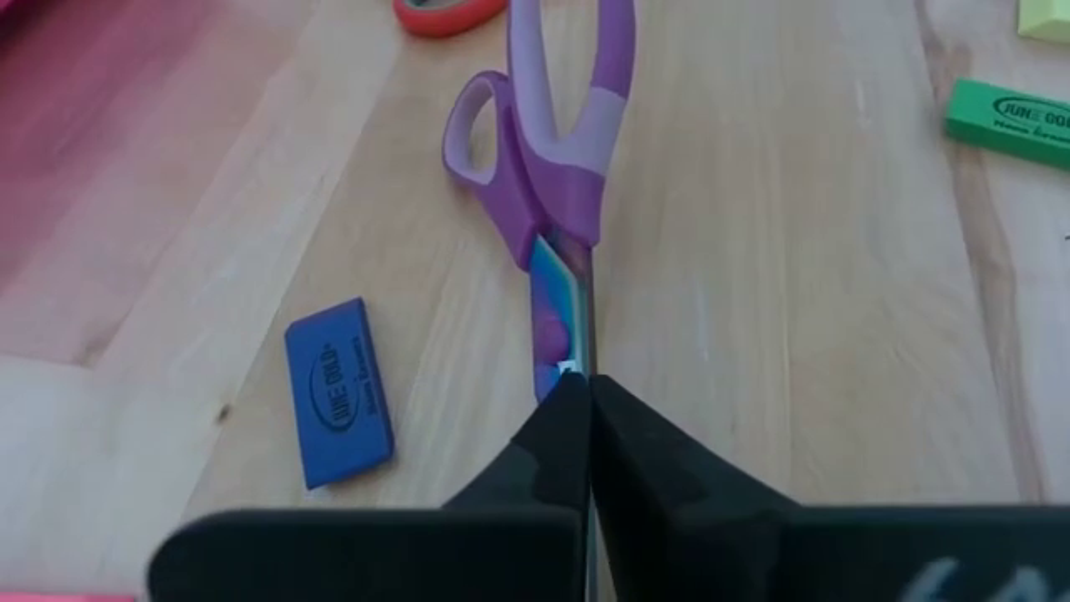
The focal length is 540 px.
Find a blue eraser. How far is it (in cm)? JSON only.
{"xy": [340, 390], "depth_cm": 13.4}
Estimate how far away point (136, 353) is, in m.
0.153
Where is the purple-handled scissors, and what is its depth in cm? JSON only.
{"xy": [560, 168], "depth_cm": 12.2}
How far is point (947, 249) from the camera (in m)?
0.144
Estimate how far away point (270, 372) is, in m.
0.146
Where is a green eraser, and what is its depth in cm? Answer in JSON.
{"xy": [1008, 122], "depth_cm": 15.5}
